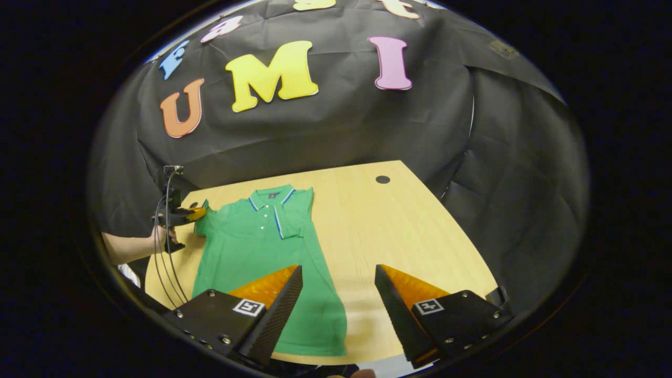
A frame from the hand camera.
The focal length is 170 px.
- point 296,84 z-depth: 19.0 inches
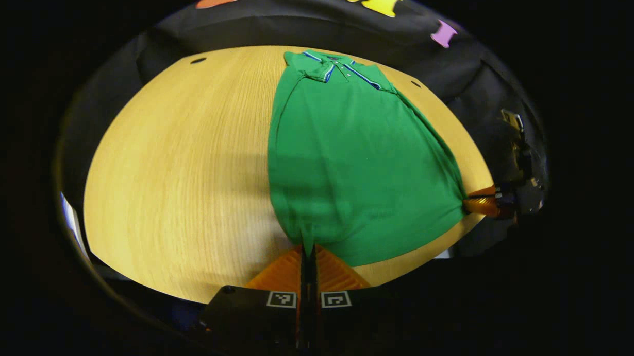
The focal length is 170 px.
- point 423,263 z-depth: 6.0 inches
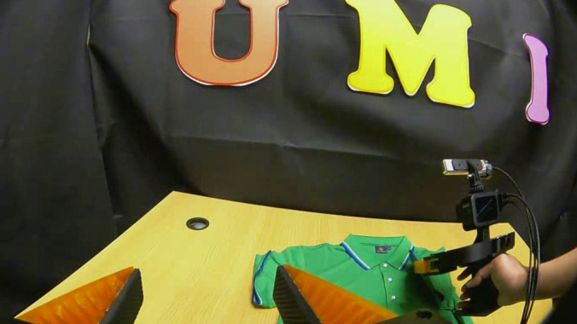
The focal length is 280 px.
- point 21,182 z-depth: 16.7 inches
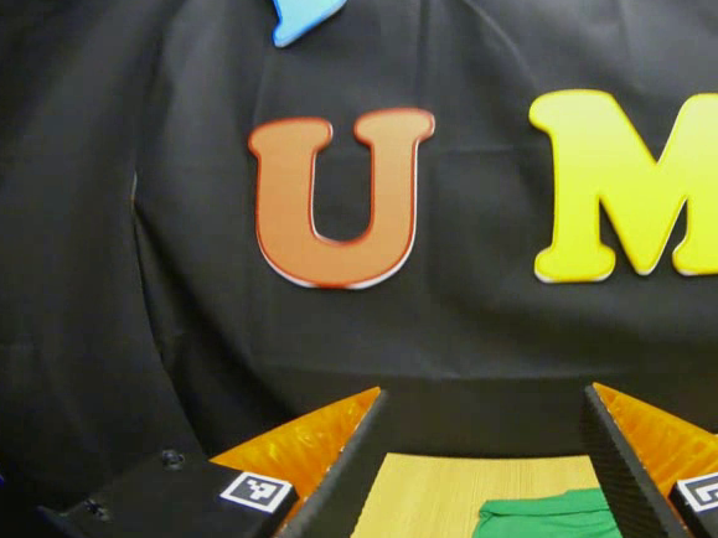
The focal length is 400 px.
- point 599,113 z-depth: 16.3 inches
